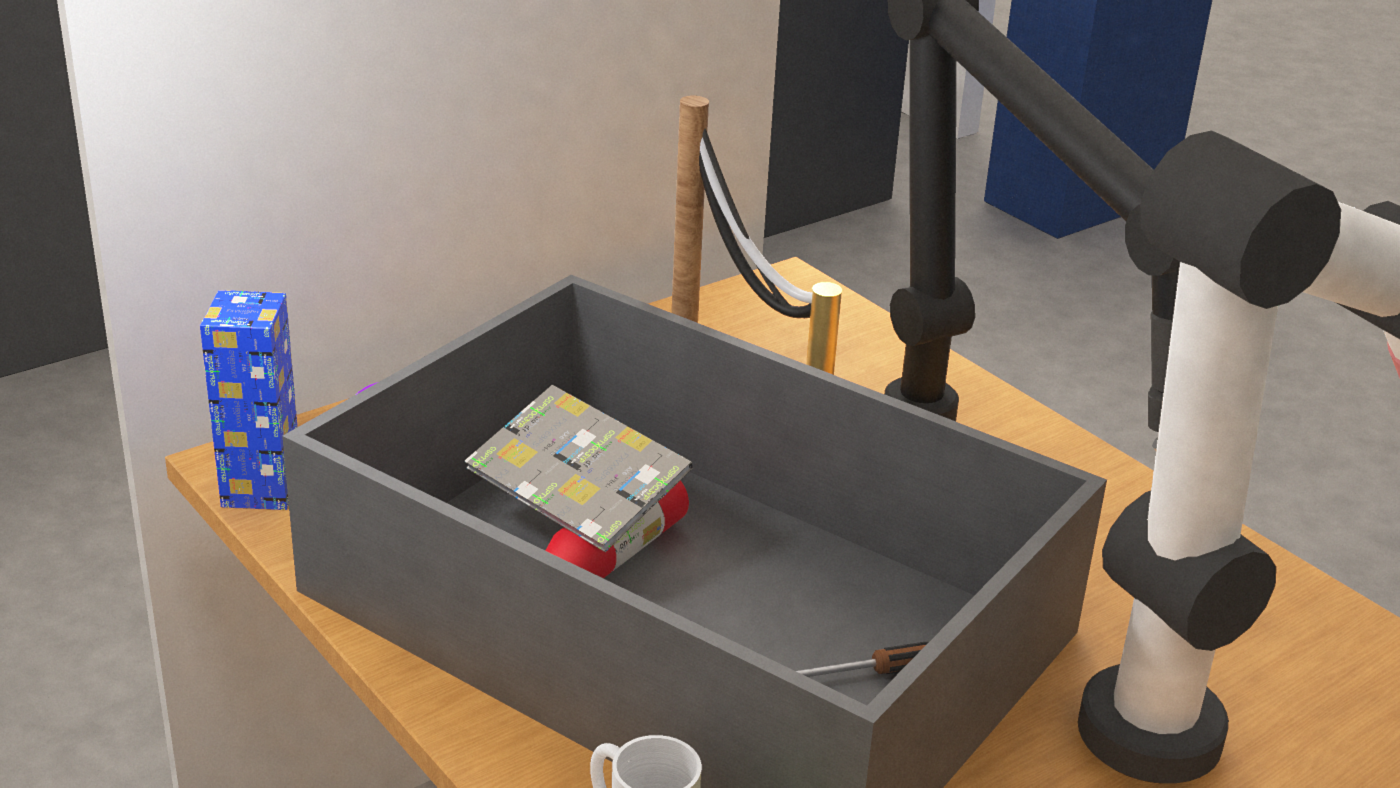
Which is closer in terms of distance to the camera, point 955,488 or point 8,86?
point 955,488

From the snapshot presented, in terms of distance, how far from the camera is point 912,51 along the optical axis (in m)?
1.772

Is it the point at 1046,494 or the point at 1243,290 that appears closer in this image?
the point at 1243,290

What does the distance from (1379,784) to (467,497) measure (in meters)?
0.880

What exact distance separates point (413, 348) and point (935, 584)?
2.323ft

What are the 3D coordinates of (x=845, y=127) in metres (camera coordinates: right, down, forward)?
(0.316, -0.579, 3.872)

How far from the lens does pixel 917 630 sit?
1.631m

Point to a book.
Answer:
[579, 467]

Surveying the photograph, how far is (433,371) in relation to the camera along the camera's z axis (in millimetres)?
1683

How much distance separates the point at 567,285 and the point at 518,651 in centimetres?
46.9

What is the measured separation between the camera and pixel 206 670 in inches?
82.14

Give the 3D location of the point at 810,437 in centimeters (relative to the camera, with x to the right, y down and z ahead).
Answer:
(10.7, 4.2, 172.1)

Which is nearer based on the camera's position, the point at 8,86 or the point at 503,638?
the point at 503,638

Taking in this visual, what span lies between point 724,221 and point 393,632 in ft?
1.786

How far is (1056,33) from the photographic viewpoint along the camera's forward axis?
3760 millimetres

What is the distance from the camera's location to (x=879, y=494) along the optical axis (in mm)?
1699

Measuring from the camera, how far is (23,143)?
307.3 cm

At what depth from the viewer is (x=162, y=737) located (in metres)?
2.457
